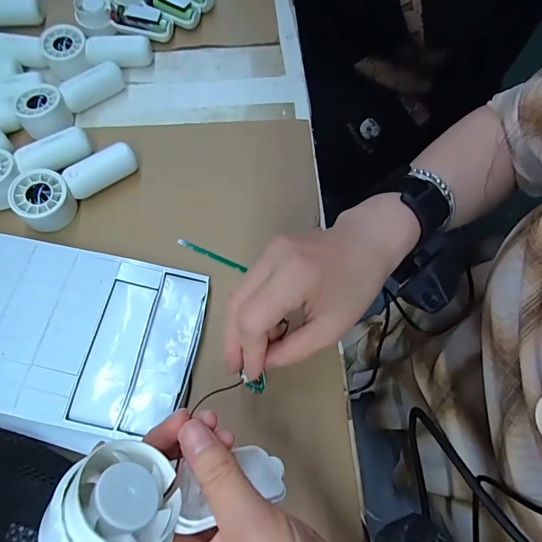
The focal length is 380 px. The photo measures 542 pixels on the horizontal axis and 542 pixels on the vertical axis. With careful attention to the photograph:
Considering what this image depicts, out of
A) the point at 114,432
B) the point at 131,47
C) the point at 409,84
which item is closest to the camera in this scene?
the point at 114,432

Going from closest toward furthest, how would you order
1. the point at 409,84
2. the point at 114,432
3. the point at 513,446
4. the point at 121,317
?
the point at 513,446 → the point at 114,432 → the point at 121,317 → the point at 409,84

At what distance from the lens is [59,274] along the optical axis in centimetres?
29.2

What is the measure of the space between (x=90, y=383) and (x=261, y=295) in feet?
0.54

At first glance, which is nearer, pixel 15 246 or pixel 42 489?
pixel 42 489

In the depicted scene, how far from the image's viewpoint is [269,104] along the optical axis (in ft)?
1.29

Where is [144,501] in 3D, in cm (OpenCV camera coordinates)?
(-4.8, 8.6, 14.3)

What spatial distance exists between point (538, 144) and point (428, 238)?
107 mm

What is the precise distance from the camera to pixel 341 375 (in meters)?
0.31

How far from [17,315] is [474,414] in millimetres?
376

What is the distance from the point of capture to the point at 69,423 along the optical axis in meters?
0.26

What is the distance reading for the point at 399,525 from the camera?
203 millimetres

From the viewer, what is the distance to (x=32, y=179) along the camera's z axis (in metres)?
0.31

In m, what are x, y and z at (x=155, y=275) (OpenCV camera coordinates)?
(-0.096, 0.003, 0.304)

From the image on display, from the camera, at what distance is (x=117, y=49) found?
38.0 centimetres

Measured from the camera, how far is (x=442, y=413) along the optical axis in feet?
1.14

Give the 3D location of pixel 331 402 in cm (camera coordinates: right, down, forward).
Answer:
(4.5, 10.1, 30.2)

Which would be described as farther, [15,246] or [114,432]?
[15,246]

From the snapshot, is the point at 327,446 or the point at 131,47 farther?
the point at 131,47

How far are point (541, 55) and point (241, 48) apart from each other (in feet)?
1.38

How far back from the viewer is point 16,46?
369mm

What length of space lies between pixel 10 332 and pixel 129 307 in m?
0.09
